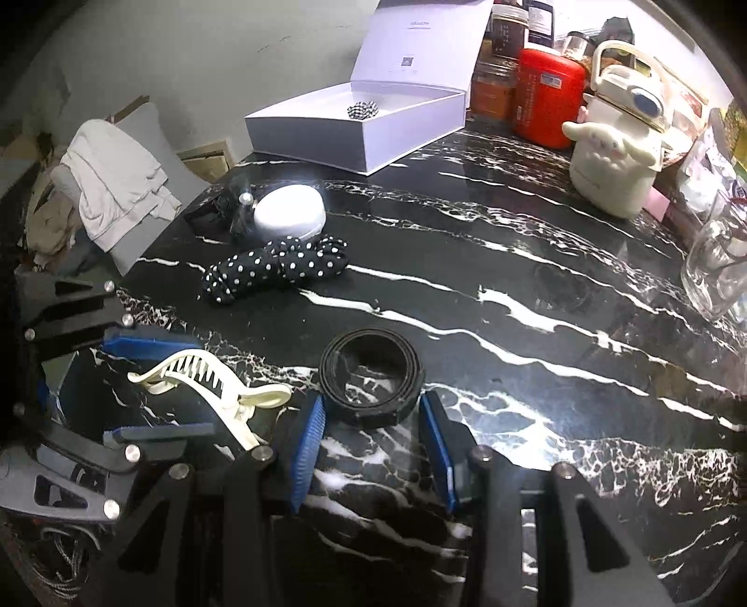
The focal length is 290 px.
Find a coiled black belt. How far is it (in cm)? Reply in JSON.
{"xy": [373, 373], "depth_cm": 14.1}
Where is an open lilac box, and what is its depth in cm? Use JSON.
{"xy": [363, 127], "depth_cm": 21.2}
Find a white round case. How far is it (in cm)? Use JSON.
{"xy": [290, 214], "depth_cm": 17.1}
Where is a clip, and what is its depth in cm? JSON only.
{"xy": [210, 378], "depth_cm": 13.6}
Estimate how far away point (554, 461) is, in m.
0.105
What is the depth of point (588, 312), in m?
0.149
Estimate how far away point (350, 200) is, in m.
0.231
